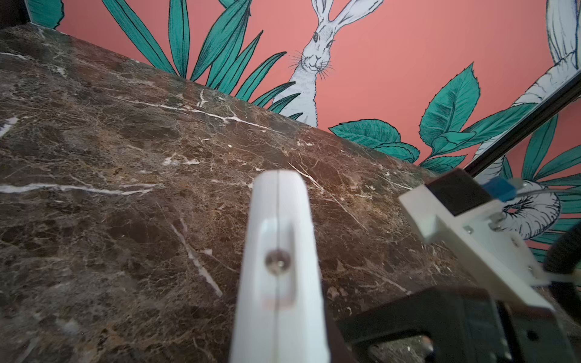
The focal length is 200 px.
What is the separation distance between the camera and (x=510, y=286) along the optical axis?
0.098 meters

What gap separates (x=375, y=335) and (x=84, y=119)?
0.357 meters

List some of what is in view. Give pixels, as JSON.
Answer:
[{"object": "remote control", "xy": [276, 267]}]

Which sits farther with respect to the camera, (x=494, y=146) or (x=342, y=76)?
(x=494, y=146)

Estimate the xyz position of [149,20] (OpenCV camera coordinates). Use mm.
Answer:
(-258, -277, 390)

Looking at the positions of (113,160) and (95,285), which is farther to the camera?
(113,160)

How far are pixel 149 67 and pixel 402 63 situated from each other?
55.6cm

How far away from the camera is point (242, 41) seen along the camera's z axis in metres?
0.427

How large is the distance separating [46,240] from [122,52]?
403 millimetres

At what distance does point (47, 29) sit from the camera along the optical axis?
0.351 metres

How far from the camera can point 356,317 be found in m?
0.073

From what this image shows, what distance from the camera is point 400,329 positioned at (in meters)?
0.085

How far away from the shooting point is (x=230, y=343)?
0.159 m

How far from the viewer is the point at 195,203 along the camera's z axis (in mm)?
238

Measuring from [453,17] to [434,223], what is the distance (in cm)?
53.5

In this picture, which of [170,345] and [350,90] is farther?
[350,90]

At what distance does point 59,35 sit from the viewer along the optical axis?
0.353 m

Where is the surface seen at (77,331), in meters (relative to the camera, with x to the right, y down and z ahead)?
(-0.140, 0.099, 0.138)
